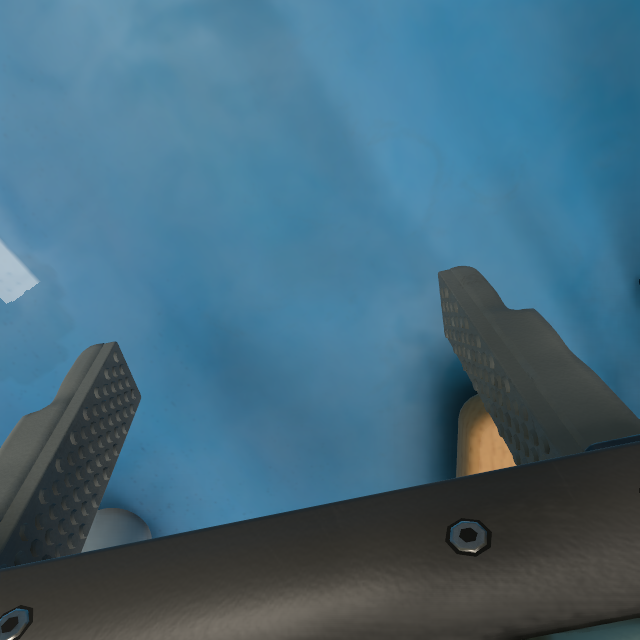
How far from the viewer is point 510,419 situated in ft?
0.343

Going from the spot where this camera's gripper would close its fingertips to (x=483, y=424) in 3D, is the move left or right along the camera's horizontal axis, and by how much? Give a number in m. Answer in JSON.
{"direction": "right", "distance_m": 0.073}

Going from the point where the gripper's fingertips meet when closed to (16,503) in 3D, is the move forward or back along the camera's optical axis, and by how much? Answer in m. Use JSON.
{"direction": "back", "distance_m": 0.055}

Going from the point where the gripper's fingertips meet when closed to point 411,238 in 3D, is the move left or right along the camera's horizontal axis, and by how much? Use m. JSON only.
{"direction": "right", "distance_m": 0.047}

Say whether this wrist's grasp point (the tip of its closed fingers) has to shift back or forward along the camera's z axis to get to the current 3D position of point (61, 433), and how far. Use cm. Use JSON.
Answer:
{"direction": "back", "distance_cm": 3.8}

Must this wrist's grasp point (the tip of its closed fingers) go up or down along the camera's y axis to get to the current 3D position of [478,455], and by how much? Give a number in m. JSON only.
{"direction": "down", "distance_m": 0.049}

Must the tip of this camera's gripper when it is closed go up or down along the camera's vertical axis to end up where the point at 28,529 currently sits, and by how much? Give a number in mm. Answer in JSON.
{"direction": "down", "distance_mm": 32}

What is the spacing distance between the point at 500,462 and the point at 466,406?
0.025 meters

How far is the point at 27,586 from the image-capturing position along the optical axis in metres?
0.063

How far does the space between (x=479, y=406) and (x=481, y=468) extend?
2.5 centimetres

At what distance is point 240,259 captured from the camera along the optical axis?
21.7 centimetres

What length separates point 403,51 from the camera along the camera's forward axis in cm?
19.5

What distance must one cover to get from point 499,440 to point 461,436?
0.055 feet

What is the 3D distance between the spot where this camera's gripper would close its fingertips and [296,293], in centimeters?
7.2

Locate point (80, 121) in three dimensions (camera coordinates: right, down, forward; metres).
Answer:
(-0.088, -0.073, 0.198)

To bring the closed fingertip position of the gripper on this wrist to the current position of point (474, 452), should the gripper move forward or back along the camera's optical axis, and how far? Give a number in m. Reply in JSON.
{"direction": "forward", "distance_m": 0.060}

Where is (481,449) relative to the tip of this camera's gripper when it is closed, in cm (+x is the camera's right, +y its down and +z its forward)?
(7.4, 4.6, 5.9)

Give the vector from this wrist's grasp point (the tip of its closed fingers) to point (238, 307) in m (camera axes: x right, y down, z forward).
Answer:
(-0.024, -0.010, 0.072)

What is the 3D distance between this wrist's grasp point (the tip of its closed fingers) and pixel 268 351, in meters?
0.080

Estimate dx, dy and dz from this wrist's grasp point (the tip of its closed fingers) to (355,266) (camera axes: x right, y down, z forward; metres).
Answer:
(0.025, -0.026, 0.068)
